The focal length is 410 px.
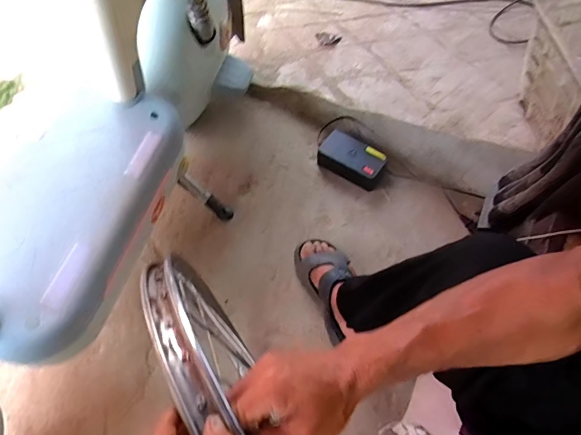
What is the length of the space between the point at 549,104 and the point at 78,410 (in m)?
1.081

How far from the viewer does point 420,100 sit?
1.025 m

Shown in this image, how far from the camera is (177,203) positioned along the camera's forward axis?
101.2 centimetres

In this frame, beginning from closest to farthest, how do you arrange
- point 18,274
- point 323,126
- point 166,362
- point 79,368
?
point 166,362
point 18,274
point 79,368
point 323,126

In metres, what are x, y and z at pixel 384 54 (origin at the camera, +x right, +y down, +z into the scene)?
(0.256, -0.445, 1.139)

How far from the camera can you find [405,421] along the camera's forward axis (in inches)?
24.52

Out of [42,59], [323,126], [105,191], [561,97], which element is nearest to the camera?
[105,191]

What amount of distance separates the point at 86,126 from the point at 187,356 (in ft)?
1.804

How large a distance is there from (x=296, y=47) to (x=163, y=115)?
0.608 metres

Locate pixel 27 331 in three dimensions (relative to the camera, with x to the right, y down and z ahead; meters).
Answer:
(-0.374, 0.163, 0.580)

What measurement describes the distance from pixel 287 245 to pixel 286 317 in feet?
0.545

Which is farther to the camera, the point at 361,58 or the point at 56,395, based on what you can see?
the point at 361,58

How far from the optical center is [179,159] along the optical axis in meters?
0.816

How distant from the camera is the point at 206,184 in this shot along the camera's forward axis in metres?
1.052

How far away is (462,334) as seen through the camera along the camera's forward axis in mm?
354

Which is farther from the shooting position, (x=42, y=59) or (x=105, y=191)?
(x=42, y=59)

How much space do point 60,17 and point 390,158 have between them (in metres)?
1.247

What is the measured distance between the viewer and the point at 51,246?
633mm

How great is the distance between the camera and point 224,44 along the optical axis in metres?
1.006

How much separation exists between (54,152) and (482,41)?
1048mm

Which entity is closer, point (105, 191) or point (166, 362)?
point (166, 362)

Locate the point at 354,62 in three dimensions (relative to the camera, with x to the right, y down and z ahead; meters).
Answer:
(0.172, -0.417, 1.121)

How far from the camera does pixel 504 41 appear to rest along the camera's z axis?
42.61 inches
